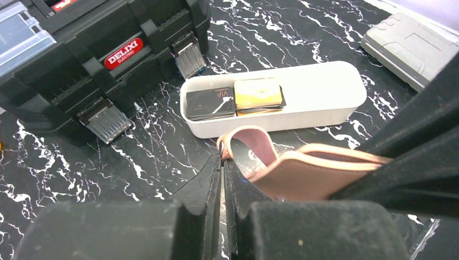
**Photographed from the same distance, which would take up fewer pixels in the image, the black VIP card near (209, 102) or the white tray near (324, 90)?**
the black VIP card

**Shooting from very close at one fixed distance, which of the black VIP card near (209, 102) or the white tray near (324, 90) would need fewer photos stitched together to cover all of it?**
the black VIP card

